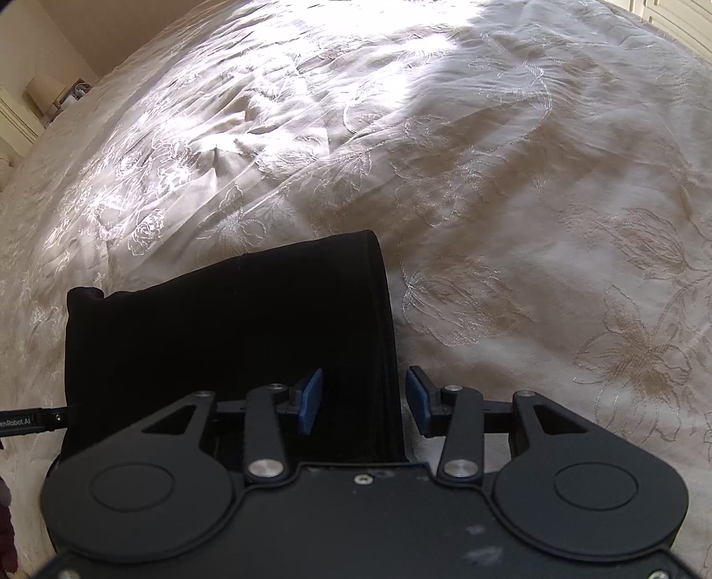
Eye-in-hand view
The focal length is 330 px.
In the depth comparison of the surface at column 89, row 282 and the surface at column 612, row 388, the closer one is the surface at column 612, row 388.
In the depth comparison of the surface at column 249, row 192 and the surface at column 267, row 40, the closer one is the surface at column 249, row 192.
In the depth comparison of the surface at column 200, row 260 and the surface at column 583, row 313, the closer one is the surface at column 583, row 313.
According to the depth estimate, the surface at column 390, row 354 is 5 inches from the camera.
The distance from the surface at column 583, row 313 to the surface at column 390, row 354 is 4 inches.
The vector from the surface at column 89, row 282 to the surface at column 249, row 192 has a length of 9 inches.
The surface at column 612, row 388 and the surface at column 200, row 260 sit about 11 inches from each other.
